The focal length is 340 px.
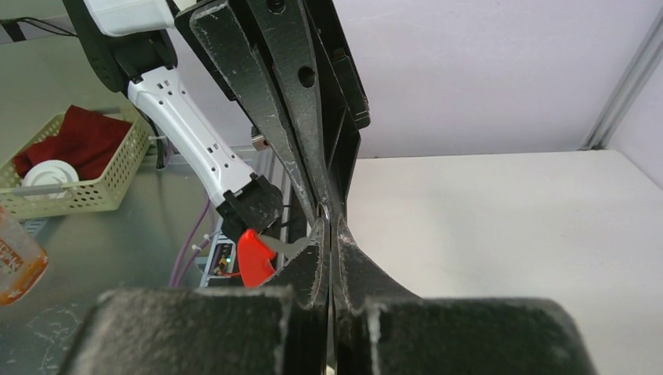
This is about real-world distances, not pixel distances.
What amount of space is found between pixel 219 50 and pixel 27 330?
0.577 metres

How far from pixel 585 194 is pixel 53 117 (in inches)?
45.25

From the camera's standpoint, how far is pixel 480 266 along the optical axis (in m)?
0.544

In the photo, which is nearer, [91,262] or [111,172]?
[91,262]

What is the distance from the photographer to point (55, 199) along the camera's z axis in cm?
61.1

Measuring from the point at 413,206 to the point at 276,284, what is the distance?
0.593m

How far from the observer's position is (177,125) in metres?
0.440

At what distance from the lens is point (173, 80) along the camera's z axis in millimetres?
450

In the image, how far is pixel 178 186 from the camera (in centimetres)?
70.7

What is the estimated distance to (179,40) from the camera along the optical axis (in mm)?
630

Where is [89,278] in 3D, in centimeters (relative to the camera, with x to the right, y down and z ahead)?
(-39.7, 14.8, 54.1)

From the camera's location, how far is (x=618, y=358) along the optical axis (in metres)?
0.437

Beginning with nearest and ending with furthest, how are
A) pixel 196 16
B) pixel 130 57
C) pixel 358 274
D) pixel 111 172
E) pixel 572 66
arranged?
pixel 358 274 → pixel 196 16 → pixel 130 57 → pixel 111 172 → pixel 572 66

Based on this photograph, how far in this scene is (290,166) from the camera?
0.158 m

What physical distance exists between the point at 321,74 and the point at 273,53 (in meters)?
0.035

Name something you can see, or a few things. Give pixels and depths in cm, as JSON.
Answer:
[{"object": "red cloth", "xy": [79, 141], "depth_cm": 72.8}, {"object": "grey metal bench", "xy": [118, 258], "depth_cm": 56.9}, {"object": "orange bottle", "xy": [16, 262], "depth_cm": 49.5}, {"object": "cream basket", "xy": [79, 196], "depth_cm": 61.4}]

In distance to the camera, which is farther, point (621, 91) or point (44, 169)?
point (621, 91)

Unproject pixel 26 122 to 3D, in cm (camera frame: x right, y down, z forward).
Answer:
(-74.0, -15.7, 80.3)
